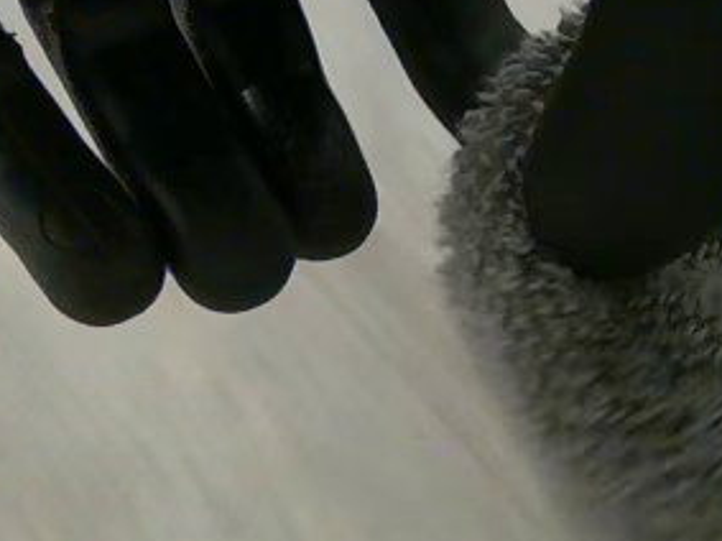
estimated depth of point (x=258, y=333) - 56 centimeters
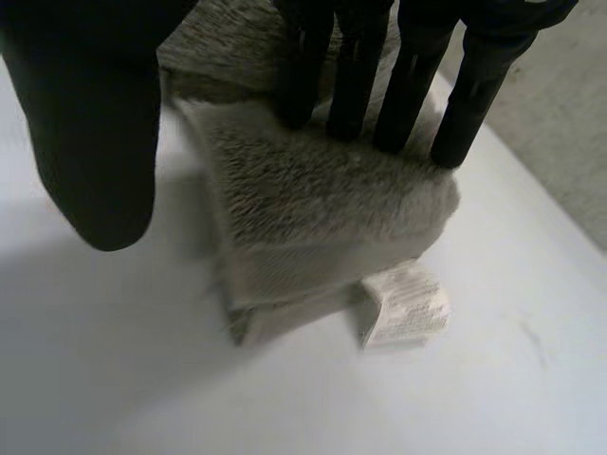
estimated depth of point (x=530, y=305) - 28 centimeters
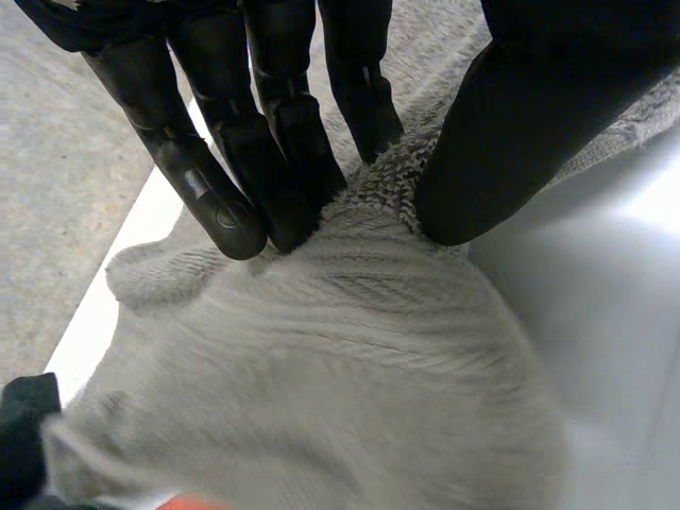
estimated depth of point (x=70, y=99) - 45 centimeters
